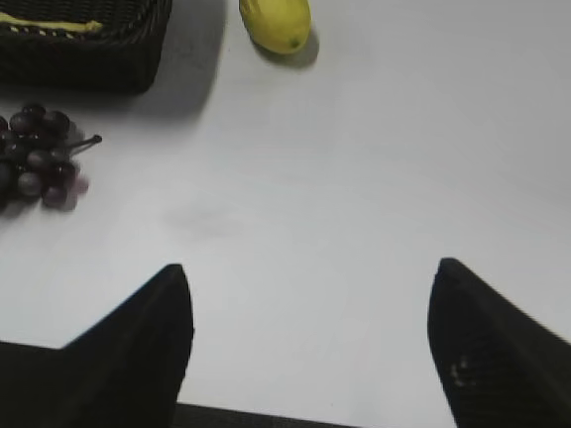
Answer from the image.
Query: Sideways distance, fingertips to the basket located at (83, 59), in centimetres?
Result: 16.5 left
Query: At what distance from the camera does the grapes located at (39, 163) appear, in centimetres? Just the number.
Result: 36.2
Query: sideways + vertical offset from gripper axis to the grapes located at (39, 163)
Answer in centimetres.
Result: 19.9 left / 5.2 down
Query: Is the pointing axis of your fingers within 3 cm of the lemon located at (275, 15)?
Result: no
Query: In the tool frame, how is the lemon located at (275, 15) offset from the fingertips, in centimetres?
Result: 2.7 left / 4.4 up / 34.7 forward
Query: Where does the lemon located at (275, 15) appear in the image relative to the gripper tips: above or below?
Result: above
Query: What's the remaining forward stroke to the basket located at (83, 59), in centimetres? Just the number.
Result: 27.7
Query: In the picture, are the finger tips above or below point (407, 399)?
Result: above
